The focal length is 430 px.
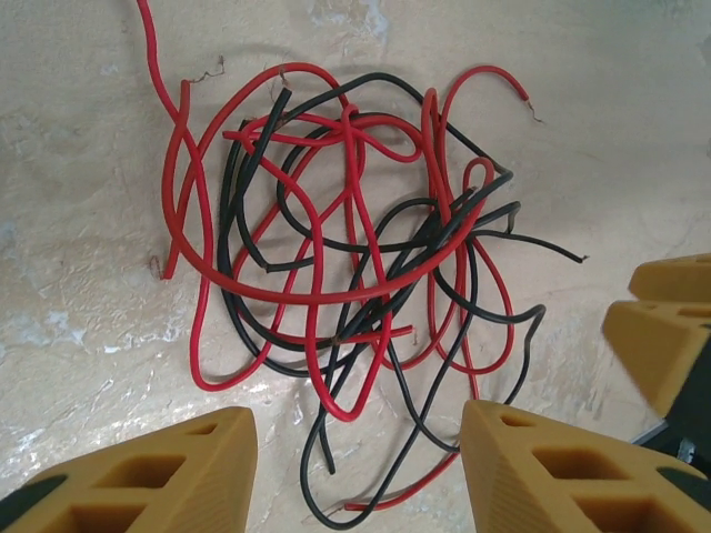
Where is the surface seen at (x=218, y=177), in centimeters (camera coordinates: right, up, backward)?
(-5.2, 3.4, -17.0)

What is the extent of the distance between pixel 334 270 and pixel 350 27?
0.359 feet

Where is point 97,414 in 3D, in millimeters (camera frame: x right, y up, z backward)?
(-93, -55, -157)

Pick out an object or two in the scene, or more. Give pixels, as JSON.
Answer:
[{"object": "cables", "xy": [346, 250]}]

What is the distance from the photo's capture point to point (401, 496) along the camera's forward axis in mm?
237

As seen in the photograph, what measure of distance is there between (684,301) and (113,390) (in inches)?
9.59

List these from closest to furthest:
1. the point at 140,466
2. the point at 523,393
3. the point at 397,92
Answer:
1. the point at 140,466
2. the point at 397,92
3. the point at 523,393

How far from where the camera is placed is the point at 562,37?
0.265 meters

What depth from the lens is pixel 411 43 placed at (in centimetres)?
20.9

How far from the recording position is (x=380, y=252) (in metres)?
0.203

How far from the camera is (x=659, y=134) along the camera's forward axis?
1.104 ft

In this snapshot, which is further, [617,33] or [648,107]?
[648,107]

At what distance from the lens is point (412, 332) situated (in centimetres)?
22.9

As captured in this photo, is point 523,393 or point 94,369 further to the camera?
point 523,393

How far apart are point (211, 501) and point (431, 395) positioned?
0.579 feet

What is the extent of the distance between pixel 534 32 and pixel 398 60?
0.344 ft

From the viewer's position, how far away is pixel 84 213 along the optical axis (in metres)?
0.149

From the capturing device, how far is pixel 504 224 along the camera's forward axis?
25.6 cm
